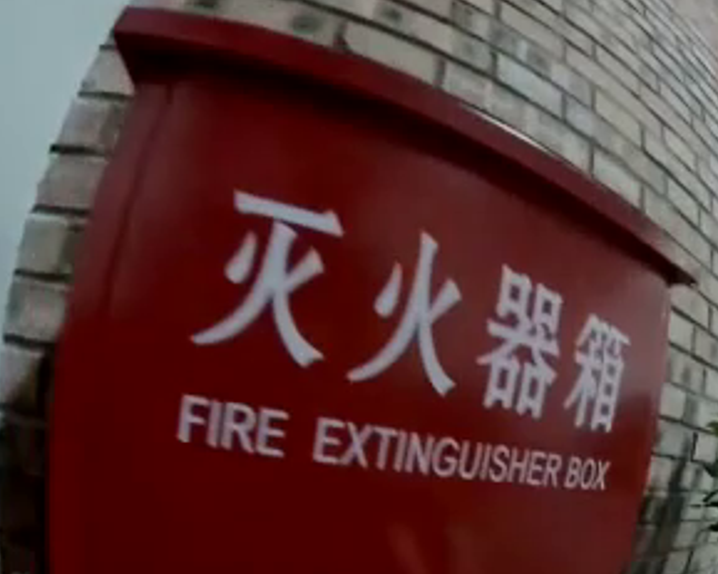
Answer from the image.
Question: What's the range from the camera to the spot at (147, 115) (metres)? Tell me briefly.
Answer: In this image, the depth of the spot at (147, 115) is roughly 0.146 m.

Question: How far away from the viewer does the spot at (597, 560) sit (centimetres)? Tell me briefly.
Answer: The estimated depth of the spot at (597, 560) from the camera is 16.7 cm.

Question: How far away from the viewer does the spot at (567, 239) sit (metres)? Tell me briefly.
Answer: Along the camera's viewing axis, the spot at (567, 239) is 0.192 m out.

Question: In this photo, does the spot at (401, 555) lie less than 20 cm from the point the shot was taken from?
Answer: Yes.

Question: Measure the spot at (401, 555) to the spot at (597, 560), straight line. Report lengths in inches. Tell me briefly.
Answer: A string stretched from the spot at (401, 555) to the spot at (597, 560) would measure 5.8 in.

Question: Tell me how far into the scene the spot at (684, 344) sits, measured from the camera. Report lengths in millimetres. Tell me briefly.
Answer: The spot at (684, 344) lies at roughly 505 mm from the camera.

